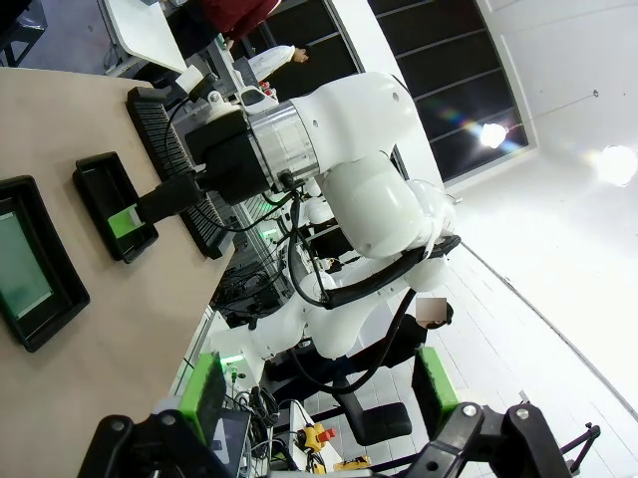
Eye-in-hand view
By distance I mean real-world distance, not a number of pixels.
Estimate the distance that separates pixel [268, 236] and pixel [532, 132].
Answer: 4.44 m.
Work out how far pixel [286, 134] is from pixel [237, 268].
Answer: 1.99 m.
Checking: how far is pixel [387, 411] from my camera right now?
Answer: 2.50 m.
